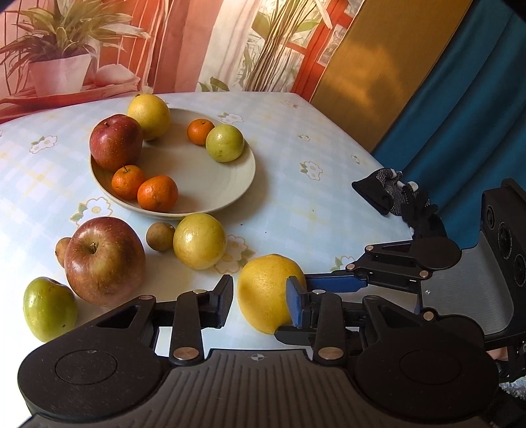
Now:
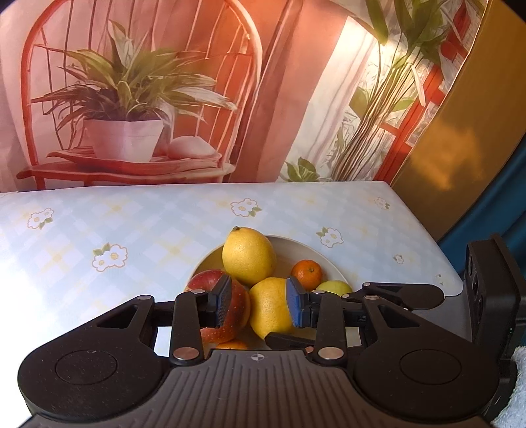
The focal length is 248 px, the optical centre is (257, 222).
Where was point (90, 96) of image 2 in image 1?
[35, 43]
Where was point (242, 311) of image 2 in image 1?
[134, 133]
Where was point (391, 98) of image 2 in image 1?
[293, 19]
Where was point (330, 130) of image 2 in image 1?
[236, 50]
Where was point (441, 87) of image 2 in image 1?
[347, 11]
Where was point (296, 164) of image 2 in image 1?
[208, 84]
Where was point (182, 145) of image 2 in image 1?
[106, 72]
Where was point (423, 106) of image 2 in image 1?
[330, 28]
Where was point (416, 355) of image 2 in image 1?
on the gripper
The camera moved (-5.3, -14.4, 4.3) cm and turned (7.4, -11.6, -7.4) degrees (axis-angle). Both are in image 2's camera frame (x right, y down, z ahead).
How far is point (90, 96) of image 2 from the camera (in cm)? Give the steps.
Same point in image 1: (35, 43)
Lens distortion: too large to triangulate
Depth by eye ~ 27.6 cm
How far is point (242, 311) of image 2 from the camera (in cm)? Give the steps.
Same point in image 1: (134, 133)
Lens distortion: too large to triangulate
Depth by eye ~ 19.6 cm
